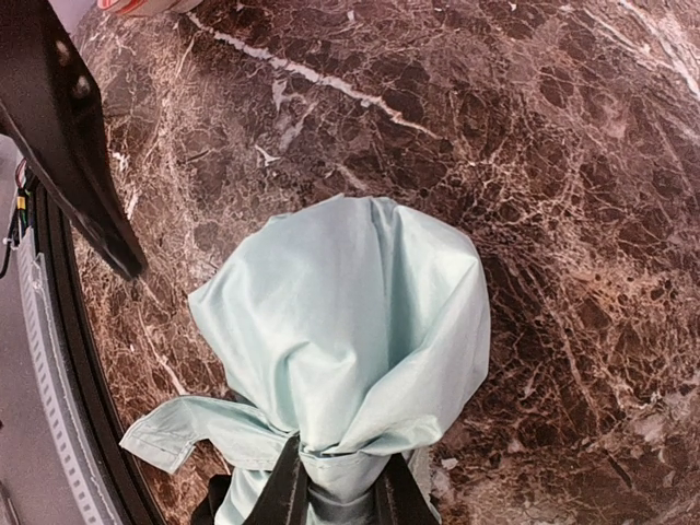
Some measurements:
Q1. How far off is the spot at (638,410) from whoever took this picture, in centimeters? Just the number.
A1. 9.4

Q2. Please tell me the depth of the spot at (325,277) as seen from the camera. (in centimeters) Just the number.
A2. 8.1

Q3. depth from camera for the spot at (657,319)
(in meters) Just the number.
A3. 0.096

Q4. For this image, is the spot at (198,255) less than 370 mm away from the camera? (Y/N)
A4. Y

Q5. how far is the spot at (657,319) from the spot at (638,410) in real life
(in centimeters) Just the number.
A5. 3.2

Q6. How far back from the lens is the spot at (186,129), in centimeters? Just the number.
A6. 20.3

